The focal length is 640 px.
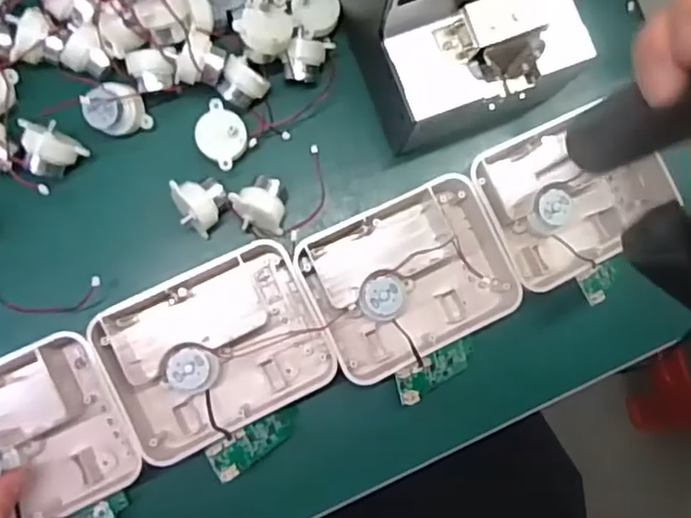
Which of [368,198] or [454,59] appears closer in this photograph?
[454,59]

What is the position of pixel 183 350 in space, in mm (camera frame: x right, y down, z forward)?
(-97, 55, 395)

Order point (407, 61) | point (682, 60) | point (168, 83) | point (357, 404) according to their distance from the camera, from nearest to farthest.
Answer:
point (682, 60) < point (407, 61) < point (168, 83) < point (357, 404)

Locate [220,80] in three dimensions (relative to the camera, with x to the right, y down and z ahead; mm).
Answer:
(-82, -117, 427)

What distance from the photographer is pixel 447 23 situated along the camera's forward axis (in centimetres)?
37.6

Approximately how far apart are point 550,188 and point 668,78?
0.203 metres

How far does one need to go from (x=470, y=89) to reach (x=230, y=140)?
0.157 metres

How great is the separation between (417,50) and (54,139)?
0.233 meters

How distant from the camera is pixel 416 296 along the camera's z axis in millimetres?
437

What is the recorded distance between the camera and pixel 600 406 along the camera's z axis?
47.31 inches

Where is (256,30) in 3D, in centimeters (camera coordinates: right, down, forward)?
(-5.6, -14.3, 40.5)

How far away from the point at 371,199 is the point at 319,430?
175 millimetres

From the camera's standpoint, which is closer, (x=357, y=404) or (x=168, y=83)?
(x=168, y=83)

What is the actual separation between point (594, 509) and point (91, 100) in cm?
119.1

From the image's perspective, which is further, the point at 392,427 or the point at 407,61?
the point at 392,427

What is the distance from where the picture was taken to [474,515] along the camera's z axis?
0.491 m

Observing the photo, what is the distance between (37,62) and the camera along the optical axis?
0.432 meters

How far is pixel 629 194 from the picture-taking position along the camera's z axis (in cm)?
44.6

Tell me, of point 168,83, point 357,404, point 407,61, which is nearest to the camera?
point 407,61

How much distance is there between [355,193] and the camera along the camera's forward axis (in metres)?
0.452

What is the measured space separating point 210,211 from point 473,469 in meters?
0.283

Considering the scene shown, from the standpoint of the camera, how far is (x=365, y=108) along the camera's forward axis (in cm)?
45.1

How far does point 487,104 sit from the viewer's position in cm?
39.4
